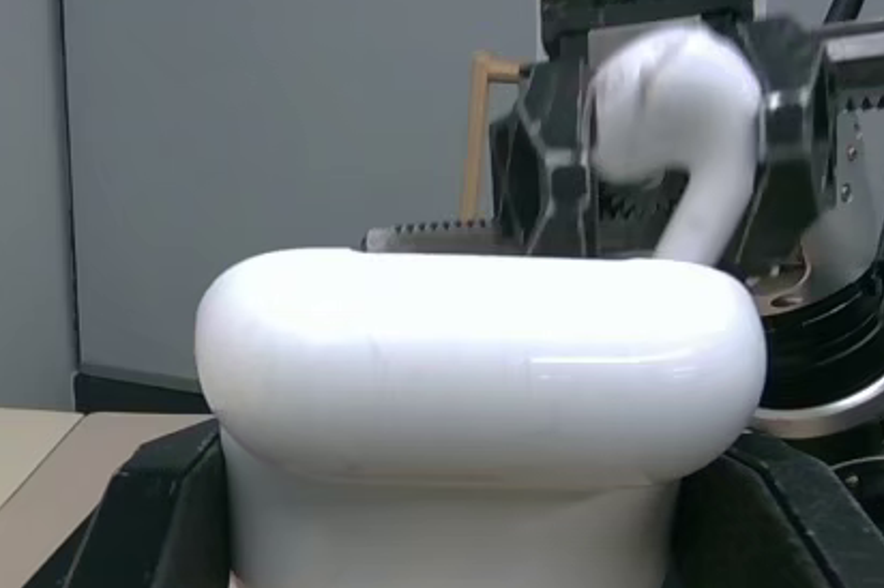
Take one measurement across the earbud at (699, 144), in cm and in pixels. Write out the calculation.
Actual size ≈ 2.5 cm
Endpoints: (593, 131), (757, 152)
Size in pixels = √((757 - 593)² + (152 - 131)²) = 165 px
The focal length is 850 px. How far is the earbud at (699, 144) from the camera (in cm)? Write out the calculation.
Depth = focal length × actual size / size in pixels = 850 × 2.5 / 165 = 12.9 cm
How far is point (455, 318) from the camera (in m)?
0.073
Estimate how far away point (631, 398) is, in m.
0.072
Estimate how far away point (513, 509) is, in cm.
8.6
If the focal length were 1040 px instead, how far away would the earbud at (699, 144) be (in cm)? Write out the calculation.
Depth = focal length × actual size / size in pixels = 1040 × 2.5 / 165 = 15.8 cm
